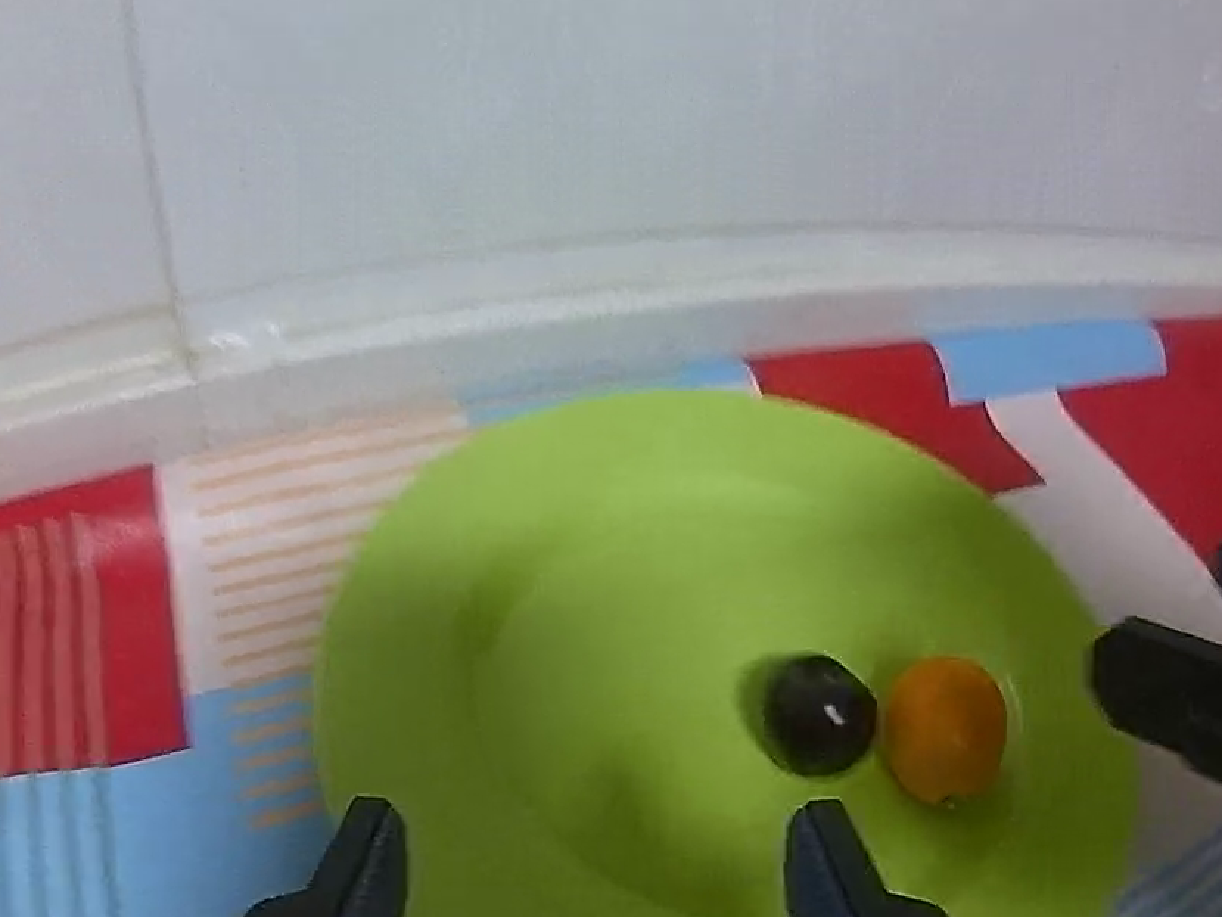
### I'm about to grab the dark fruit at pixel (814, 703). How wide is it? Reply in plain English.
The dark fruit at pixel (814, 703) is approximately 1.1 in in width.

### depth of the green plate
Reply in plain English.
The estimated depth of the green plate from the camera is 9.5 in.

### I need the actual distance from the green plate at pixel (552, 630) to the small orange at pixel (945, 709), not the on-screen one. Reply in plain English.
The distance of the green plate at pixel (552, 630) from the small orange at pixel (945, 709) is about 4.1 in.

